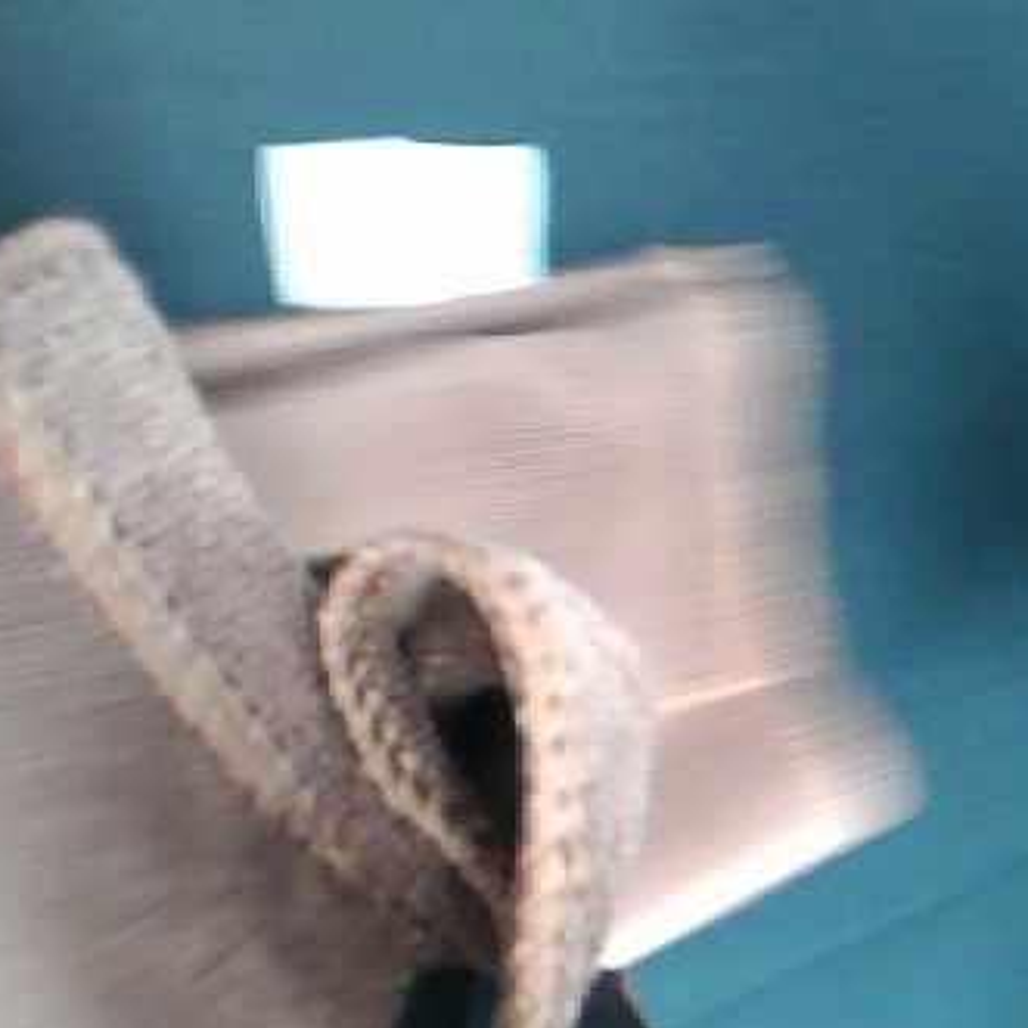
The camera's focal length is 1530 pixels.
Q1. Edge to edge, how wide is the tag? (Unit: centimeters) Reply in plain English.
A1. Something like 2.6 cm.

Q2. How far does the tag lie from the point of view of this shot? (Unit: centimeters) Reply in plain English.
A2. Approximately 24.7 cm.

